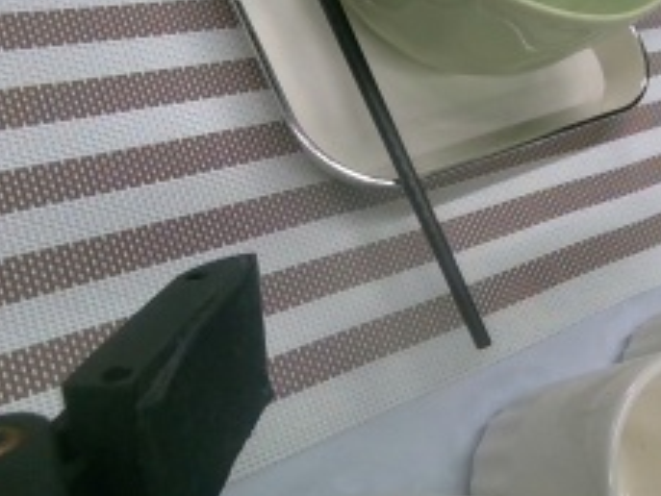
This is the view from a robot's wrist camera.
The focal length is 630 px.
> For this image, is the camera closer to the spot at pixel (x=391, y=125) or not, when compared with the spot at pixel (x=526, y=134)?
yes
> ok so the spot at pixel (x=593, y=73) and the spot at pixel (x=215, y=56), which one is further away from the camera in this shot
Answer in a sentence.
The spot at pixel (x=593, y=73) is the more distant one.
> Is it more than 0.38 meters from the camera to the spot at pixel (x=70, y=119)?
no
